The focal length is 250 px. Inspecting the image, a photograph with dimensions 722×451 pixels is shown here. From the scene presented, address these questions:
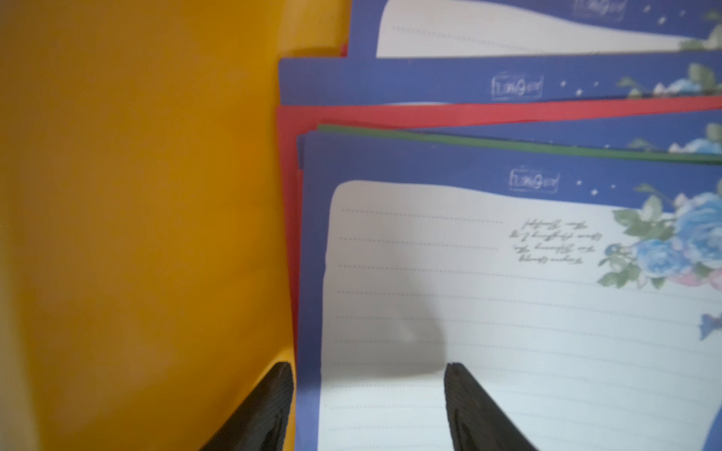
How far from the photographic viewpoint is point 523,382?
10.2 cm

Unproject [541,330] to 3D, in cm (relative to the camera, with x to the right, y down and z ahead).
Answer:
(6.8, 3.6, 9.7)

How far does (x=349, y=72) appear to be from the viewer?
0.083m

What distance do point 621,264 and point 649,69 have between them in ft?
0.196

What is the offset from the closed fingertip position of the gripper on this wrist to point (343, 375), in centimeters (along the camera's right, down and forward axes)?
(-0.9, 0.7, 1.2)

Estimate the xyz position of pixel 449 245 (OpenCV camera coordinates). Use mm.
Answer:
(32, 6, 94)

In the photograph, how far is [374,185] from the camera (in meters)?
0.091

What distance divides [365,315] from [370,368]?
0.89 inches

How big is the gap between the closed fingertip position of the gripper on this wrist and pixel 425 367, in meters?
0.027

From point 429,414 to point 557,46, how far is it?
5.32 inches

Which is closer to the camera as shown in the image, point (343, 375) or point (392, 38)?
point (392, 38)

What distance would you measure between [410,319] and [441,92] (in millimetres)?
78

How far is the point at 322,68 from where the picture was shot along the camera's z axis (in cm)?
8.3

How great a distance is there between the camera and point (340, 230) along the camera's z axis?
3.75 inches

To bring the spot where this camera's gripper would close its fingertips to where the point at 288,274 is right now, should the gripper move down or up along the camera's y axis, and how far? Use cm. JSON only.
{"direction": "up", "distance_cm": 3.3}

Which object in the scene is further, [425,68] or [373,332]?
[373,332]

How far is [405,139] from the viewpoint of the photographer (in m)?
0.087

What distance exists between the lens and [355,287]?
100 millimetres

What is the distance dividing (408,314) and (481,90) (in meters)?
0.079

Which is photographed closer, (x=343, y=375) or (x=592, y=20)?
(x=592, y=20)

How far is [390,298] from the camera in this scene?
0.328 ft

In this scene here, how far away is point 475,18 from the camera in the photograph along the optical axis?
7.7cm

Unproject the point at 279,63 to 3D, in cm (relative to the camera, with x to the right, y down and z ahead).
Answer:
(-2.8, -5.2, 8.4)

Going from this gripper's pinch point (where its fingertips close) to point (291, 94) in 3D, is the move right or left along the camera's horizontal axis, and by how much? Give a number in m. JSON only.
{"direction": "left", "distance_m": 0.025}

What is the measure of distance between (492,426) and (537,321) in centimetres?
5.0
